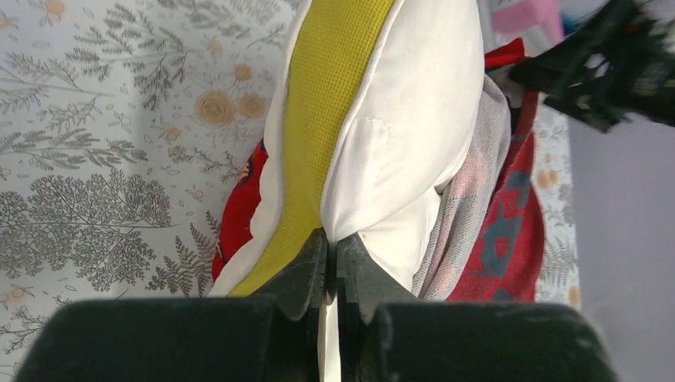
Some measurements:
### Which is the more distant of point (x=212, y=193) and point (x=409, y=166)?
Point (x=212, y=193).

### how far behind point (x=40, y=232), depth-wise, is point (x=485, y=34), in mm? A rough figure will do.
304 millimeters.

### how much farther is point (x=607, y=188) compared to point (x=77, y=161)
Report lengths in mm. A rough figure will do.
423 millimeters.

